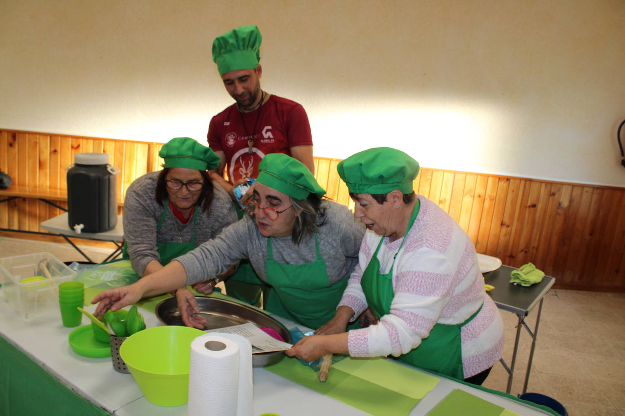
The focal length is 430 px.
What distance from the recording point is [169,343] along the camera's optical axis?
4.42 feet

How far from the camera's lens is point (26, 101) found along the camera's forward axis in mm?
4805

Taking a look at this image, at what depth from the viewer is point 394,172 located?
4.39 feet

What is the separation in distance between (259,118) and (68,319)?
1.41 metres

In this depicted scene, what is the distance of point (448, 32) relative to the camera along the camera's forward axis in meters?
4.43

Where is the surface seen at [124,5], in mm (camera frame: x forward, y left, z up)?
(4605, 2017, 2183)

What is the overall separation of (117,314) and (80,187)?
223 centimetres

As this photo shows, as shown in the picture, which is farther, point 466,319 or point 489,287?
point 489,287

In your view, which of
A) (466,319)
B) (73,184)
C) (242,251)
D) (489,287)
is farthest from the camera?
(73,184)

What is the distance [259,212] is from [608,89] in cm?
444

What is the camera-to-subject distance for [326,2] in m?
4.46

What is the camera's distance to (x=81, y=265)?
2211 millimetres

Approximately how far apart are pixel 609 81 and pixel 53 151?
6.06 meters

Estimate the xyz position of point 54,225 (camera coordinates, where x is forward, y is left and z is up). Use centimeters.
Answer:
(343, 207, -14)

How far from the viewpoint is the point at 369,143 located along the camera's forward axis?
4.75 m

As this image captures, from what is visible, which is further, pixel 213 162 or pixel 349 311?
pixel 213 162

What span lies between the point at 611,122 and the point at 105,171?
4.93 m

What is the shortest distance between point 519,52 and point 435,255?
397cm

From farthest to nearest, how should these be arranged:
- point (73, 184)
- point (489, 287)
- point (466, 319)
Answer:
point (73, 184) → point (489, 287) → point (466, 319)

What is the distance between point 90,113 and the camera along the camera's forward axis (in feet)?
15.8

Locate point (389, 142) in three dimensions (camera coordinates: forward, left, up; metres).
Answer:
(4.73, -0.85, 0.73)

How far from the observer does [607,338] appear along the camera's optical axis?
3.77 m

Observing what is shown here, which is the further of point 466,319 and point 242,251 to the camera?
point 242,251
